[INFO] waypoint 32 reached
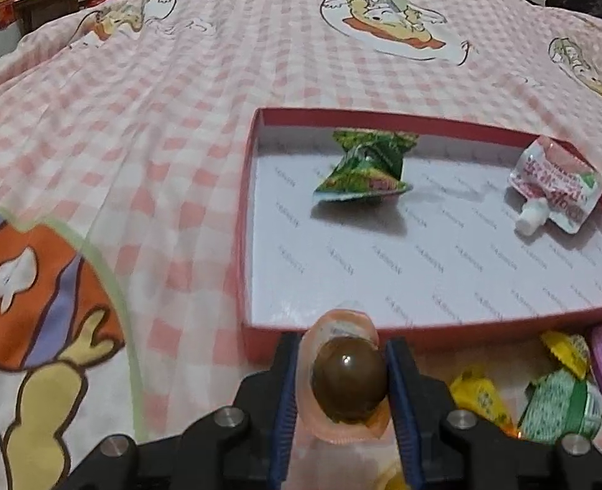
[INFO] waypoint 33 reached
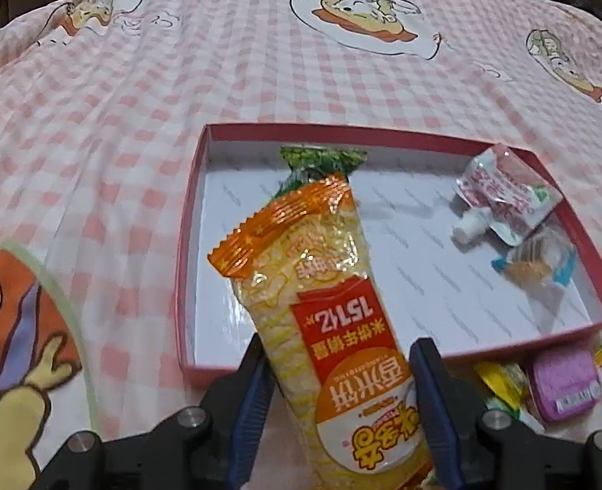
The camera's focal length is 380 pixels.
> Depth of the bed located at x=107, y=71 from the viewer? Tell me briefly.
About 36.3 centimetres.
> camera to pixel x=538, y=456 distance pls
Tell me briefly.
Somewhere near 5.6 centimetres.
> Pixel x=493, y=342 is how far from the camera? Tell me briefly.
Looks like 20.2 centimetres.
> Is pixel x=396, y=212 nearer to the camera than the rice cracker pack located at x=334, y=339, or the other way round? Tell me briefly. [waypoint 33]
The rice cracker pack located at x=334, y=339 is closer to the camera.
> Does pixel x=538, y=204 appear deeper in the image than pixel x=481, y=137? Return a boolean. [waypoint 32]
False
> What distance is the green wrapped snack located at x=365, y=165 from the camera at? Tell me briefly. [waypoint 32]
21.8 centimetres.
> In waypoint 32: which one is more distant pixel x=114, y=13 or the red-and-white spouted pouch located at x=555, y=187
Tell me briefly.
Pixel x=114, y=13, it's more distant.
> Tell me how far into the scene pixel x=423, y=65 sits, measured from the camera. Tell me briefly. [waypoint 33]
I'd say 48.5 centimetres.
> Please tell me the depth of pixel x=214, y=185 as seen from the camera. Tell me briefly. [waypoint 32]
Roughly 23.1 centimetres.
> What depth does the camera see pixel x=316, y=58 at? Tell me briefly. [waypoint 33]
Roughly 44.3 centimetres.
